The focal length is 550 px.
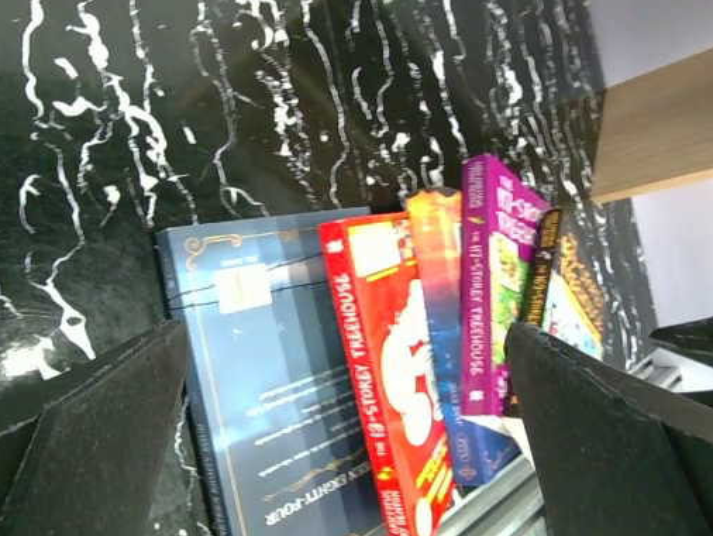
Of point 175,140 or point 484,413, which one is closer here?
point 175,140

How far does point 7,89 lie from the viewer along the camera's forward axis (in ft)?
0.835

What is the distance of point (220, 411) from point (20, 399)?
8.08 inches

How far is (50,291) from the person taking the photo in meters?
0.255

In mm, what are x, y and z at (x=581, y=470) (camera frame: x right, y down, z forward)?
(42, 38, 103)

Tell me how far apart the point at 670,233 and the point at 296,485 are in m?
0.658

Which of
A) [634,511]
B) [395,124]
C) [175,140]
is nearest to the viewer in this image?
[634,511]

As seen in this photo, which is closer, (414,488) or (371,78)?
(414,488)

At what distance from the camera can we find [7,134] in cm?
25.2

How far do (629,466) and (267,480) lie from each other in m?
0.245

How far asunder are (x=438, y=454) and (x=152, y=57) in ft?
0.993

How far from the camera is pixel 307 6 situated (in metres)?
0.393

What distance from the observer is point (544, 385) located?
122 mm

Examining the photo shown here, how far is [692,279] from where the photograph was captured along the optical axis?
0.741 metres

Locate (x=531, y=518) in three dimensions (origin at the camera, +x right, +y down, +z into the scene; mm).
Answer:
(158, 225, 492)

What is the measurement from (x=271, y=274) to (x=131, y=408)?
20.8 centimetres

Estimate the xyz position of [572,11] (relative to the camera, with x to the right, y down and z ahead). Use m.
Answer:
(0.285, -0.337, 0.713)

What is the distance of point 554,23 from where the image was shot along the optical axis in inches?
26.31

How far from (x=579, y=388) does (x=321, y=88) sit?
1.086ft

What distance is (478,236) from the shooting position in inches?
15.22

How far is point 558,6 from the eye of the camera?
0.685 metres

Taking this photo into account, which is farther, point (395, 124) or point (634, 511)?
point (395, 124)

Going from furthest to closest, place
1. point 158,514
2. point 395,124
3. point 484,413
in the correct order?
1. point 395,124
2. point 484,413
3. point 158,514
